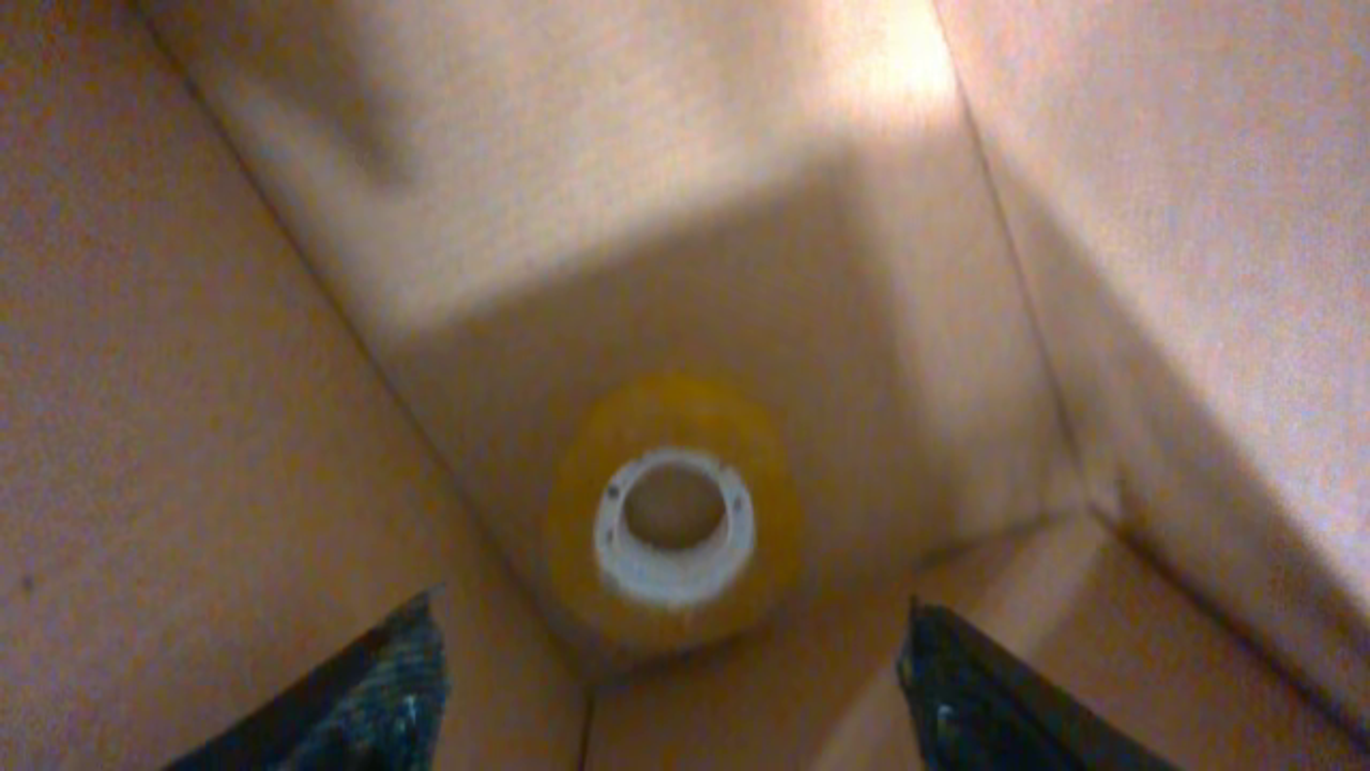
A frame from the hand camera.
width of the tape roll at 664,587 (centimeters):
5.8
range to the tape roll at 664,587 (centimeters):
16.3
